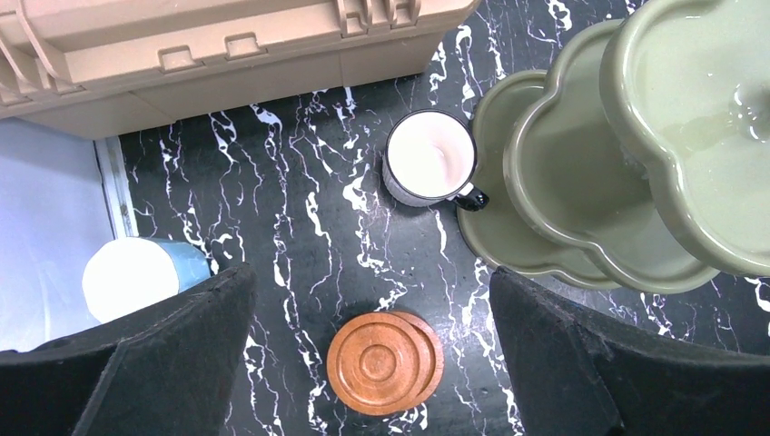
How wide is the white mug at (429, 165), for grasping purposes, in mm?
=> roughly 89 millimeters
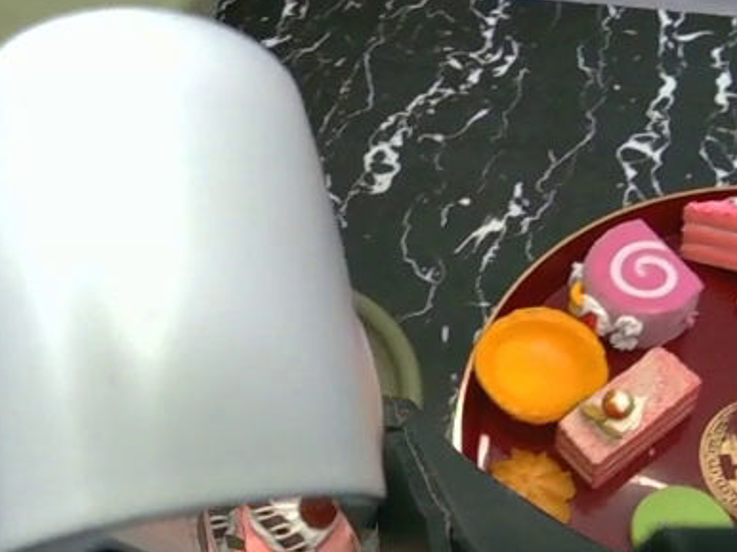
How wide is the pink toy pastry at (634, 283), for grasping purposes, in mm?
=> roughly 60 millimeters
